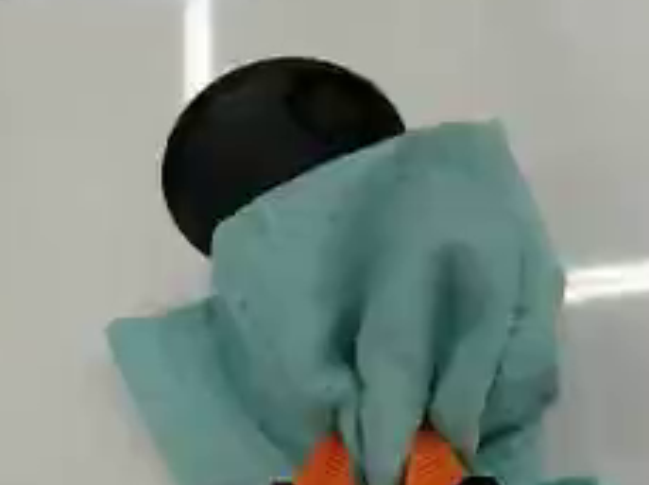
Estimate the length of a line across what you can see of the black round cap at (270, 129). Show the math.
Actual size ~ 8.6 cm
Opposite edges: (164, 196), (359, 74)
Size in pixels = sqrt((359 - 164)**2 + (196 - 74)**2) = 230 px
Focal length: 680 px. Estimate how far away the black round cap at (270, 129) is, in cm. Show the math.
Distance = focal length * actual size / size in pixels = 680 * 8.6 / 230 = 25.4 cm
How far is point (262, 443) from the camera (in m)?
0.197
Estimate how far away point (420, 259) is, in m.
0.157
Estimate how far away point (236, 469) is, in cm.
19.8
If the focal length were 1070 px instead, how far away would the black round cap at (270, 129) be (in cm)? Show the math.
Distance = focal length * actual size / size in pixels = 1070 * 8.6 / 230 = 40.0 cm
